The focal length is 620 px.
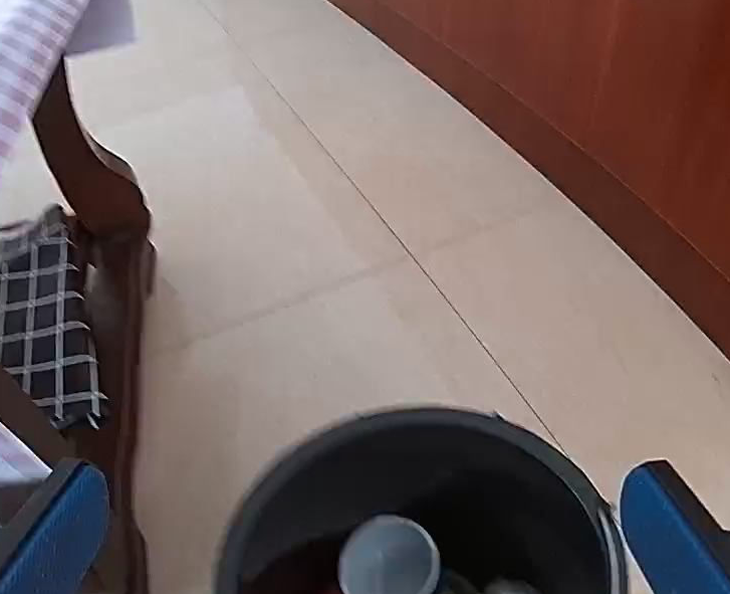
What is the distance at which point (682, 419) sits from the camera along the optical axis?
2.156 ft

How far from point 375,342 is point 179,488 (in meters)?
0.290

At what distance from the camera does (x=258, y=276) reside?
82.4 cm

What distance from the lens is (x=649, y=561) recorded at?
0.093 m

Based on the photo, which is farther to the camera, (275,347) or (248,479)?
(275,347)

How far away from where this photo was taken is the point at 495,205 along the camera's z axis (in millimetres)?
912

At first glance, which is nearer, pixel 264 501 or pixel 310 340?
pixel 264 501

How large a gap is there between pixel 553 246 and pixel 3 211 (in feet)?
3.013

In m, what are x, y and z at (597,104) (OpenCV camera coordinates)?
(0.313, -0.257, 0.757)

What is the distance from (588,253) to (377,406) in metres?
0.390

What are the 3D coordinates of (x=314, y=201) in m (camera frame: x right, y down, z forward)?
(-0.076, -0.144, 0.926)

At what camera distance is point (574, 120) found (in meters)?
0.816

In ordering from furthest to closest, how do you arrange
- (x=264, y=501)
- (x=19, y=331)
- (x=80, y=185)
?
(x=80, y=185) → (x=19, y=331) → (x=264, y=501)

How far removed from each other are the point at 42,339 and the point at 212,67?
0.834m

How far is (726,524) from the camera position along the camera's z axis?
56.3 cm

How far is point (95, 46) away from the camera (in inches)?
24.16

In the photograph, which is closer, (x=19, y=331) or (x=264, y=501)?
(x=264, y=501)

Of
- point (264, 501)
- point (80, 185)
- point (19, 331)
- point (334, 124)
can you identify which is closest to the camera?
point (264, 501)

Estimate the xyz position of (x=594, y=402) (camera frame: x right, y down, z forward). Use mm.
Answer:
(269, 124, 681)

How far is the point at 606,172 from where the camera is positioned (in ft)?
2.632

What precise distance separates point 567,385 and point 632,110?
353 millimetres

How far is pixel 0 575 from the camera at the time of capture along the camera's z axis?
7.0cm

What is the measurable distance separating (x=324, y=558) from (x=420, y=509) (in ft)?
0.298
